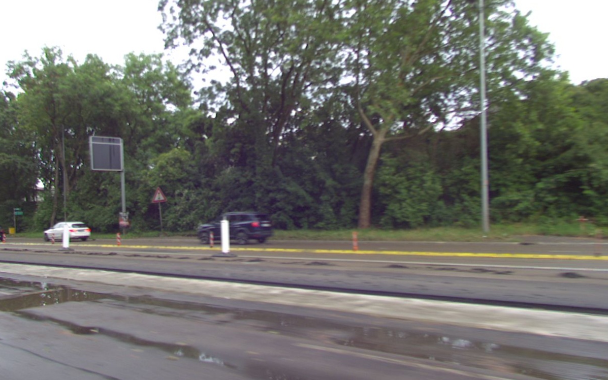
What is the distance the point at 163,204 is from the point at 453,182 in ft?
70.0

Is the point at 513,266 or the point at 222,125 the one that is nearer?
the point at 513,266

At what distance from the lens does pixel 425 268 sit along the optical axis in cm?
1282

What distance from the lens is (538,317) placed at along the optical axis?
7549mm

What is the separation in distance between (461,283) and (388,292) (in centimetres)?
166

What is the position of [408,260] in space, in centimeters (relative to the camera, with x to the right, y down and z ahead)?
(307, 208, 1573)

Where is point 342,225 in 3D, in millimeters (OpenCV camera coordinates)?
(2028, 1903, 28481)

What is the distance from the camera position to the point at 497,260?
15.1m

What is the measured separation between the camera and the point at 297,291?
10.2 metres

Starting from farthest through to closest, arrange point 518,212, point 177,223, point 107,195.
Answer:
point 107,195
point 177,223
point 518,212

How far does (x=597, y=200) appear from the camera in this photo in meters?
22.6

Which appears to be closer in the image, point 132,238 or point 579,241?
point 579,241

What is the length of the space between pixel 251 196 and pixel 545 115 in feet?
52.3

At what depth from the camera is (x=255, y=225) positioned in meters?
25.2

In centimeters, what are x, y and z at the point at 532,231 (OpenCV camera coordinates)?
(927, 171, 2234)

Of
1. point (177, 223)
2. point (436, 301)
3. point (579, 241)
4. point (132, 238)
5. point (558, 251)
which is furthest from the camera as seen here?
point (132, 238)

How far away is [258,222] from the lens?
25137 millimetres

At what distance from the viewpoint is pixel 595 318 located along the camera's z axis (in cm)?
734

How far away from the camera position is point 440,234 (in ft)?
77.8

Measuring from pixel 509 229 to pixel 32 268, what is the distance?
19271mm

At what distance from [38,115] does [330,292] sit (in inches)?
1538

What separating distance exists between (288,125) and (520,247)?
17.5 metres
